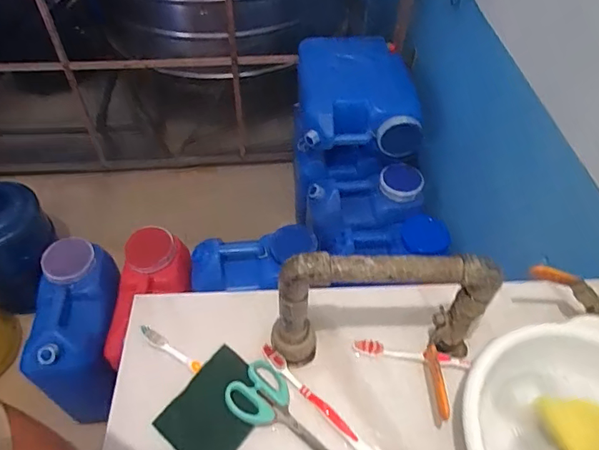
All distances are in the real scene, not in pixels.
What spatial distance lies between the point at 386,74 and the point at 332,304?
1.012 m

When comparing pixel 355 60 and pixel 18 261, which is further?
pixel 355 60

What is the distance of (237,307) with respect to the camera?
563 millimetres

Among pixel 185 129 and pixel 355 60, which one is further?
pixel 185 129

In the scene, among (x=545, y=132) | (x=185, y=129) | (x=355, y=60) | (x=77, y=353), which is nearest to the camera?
(x=77, y=353)

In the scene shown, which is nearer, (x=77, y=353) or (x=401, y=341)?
(x=401, y=341)

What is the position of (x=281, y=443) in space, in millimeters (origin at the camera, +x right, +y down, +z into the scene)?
(-17, 206, 465)

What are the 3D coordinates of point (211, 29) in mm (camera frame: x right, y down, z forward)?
(-281, -625, 1470)

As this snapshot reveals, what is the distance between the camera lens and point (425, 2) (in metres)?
1.329

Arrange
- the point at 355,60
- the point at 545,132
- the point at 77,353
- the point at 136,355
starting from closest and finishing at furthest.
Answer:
the point at 136,355
the point at 77,353
the point at 545,132
the point at 355,60

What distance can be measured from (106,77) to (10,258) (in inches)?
29.44

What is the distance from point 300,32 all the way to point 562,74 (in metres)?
0.797

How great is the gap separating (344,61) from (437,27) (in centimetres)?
28.8

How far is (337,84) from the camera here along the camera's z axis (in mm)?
1316

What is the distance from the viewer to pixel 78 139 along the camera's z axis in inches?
71.76

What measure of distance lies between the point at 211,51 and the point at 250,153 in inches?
16.85

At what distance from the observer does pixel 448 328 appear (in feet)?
1.558

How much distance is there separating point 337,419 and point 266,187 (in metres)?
1.475

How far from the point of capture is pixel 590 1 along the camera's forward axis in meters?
1.048

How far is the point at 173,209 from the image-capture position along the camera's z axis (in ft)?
6.418

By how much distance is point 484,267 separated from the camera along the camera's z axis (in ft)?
1.299

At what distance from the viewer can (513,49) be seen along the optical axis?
1.162m

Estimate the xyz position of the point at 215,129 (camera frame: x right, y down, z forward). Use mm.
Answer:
(-318, -363, 1761)
